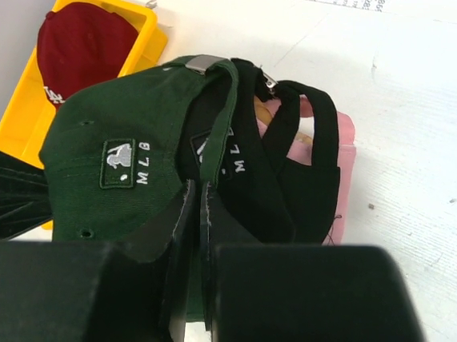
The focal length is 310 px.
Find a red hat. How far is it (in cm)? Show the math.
Location: (86, 41)
Edge pixels: (39, 67), (127, 21)
Span in the image = √((127 - 39)² + (67 - 21)²) = 99 px
Physical span ≈ 15.9 cm
Distance from the camera = focal length × physical span / span in the image = 310 × 15.9 / 99 = 49.8 cm
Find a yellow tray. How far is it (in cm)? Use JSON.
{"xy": [21, 133], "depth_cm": 61.0}
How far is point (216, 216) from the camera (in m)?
0.10
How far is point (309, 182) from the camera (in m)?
0.17
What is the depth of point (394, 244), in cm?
32.5
